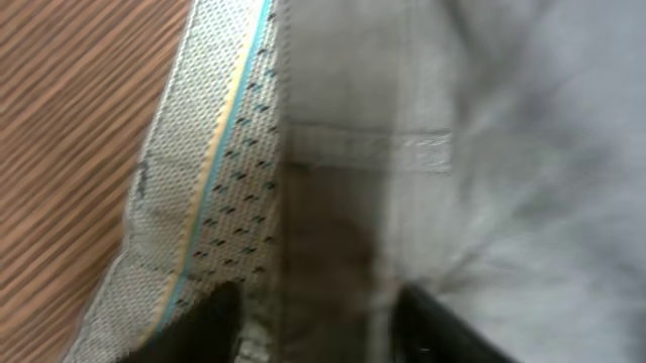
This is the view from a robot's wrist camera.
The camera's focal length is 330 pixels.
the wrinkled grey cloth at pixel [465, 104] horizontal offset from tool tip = right by 4.2 centimetres
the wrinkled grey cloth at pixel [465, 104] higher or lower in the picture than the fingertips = higher
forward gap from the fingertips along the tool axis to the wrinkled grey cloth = 2.5 centimetres
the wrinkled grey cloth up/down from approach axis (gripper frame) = up by 5.1 centimetres
